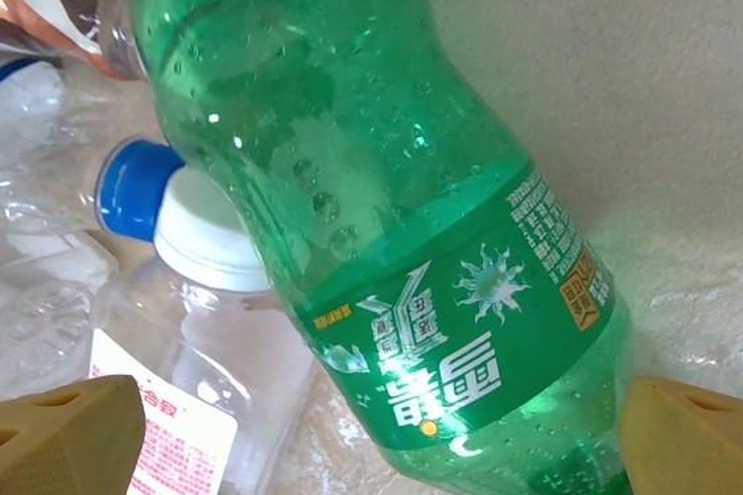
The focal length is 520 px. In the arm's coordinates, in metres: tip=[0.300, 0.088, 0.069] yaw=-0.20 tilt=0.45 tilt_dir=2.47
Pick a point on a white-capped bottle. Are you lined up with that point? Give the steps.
White-capped bottle: pixel (193, 322)
Where the gripper would land: (465, 281)
Gap right in the picture ≈ -0.062 m
Gap up in the picture ≈ -0.005 m
Picture right, in the arm's axes = (cos(yaw), sin(yaw)) = (cos(-0.20), sin(-0.20)) = (0.980, -0.199)
Picture up, in the arm's axes = (-sin(yaw), cos(yaw)) = (0.199, 0.980)
Move = gap right · picture right + gap up · picture up = -0.062 · (0.980, -0.199) + (-0.005) · (0.199, 0.980) = (-0.062, 0.007) m
Target = tip + move = (0.300, 0.088) + (-0.062, 0.007) = (0.238, 0.095) m
Length of the move = √((-0.062)² + 0.007²) = 0.062 m
Lined up (within 0.02 m)? 0.062 ≥ 0.02, so no
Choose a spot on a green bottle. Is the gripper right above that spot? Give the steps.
Green bottle: pixel (446, 289)
Where the gripper would land: (465, 281)
Gap right in the picture ≈ 0.011 m (measured parallel to the ground, though from here the point appears left of the landing spot)
Gap up in the picture ≈ 0.023 m
Picture right, in the arm's axes = (cos(yaw), sin(yaw)) = (cos(-0.20), sin(-0.20)) = (0.980, -0.199)
Picture up, in the arm's axes = (-sin(yaw), cos(yaw)) = (0.199, 0.980)
Move = gap right · picture right + gap up · picture up = 0.011 · (0.980, -0.199) + 0.023 · (0.199, 0.980) = (0.015, 0.020) m
Target = tip + move = (0.300, 0.088) + (0.015, 0.020) = (0.315, 0.108) m
Length of the move = √(0.015² + 0.020²) = 0.025 m
Lined up (within 0.02 m)? 0.025 ≥ 0.02, so no
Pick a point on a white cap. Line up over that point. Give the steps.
White cap: pixel (202, 242)
Where the gripper would land: (465, 281)
Gap right in the picture ≈ -0.054 m
Gap up in the picture ≈ 0.019 m
Picture right, in the arm's axes = (cos(yaw), sin(yaw)) = (cos(-0.20), sin(-0.20)) = (0.980, -0.199)
Picture up, in the arm's axes = (-sin(yaw), cos(yaw)) = (0.199, 0.980)
Move = gap right · picture right + gap up · picture up = -0.054 · (0.980, -0.199) + 0.019 · (0.199, 0.980) = (-0.049, 0.029) m
Target = tip + move = (0.300, 0.088) + (-0.049, 0.029) = (0.251, 0.117) m
Length of the move = √((-0.049)² + 0.029²) = 0.057 m
Already lined up (within 0.02 m)? 0.057 ≥ 0.02, so no
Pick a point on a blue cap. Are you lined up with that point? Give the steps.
Blue cap: pixel (137, 170)
Where the gripper would land: (465, 281)
Gap right in the picture ≈ -0.089 m
Gap up in the picture ≈ 0.031 m
Picture right, in the arm's axes = (cos(yaw), sin(yaw)) = (cos(-0.20), sin(-0.20)) = (0.980, -0.199)
Picture up, in the arm's axes = (-sin(yaw), cos(yaw)) = (0.199, 0.980)
Move = gap right · picture right + gap up · picture up = -0.089 · (0.980, -0.199) + 0.031 · (0.199, 0.980) = (-0.081, 0.048) m
Target = tip + move = (0.300, 0.088) + (-0.081, 0.048) = (0.219, 0.136) m
Length of the move = √((-0.081)² + 0.048²) = 0.094 m
Lined up (within 0.02 m)? 0.094 ≥ 0.02, so no
